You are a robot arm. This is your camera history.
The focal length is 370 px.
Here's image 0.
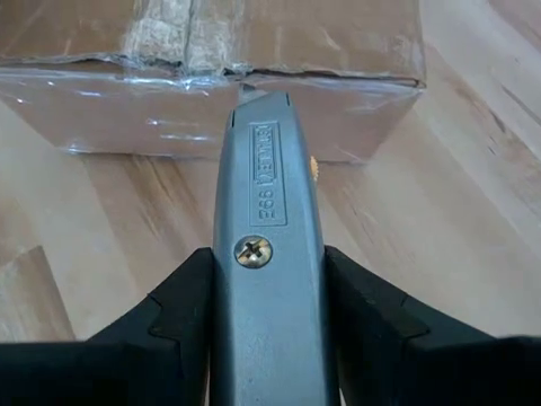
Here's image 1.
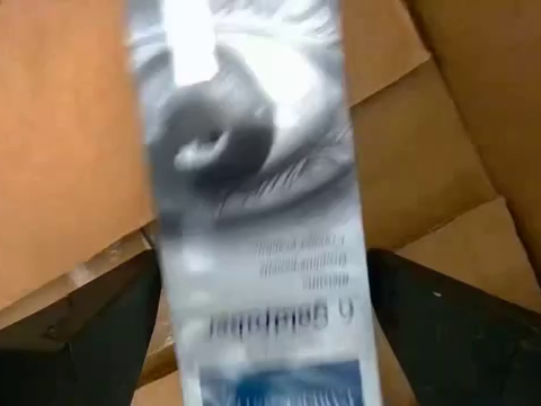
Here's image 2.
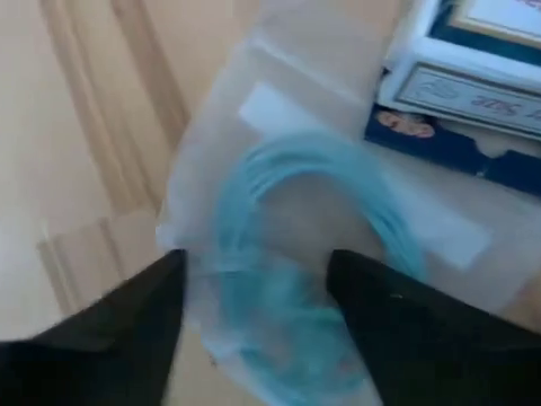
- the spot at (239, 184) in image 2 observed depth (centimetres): 12
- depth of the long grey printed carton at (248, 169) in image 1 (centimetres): 9
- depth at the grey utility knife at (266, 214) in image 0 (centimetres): 10
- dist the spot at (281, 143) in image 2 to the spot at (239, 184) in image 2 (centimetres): 2
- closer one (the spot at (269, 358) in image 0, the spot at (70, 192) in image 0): spot at (269, 358) in image 0
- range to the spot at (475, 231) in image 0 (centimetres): 24
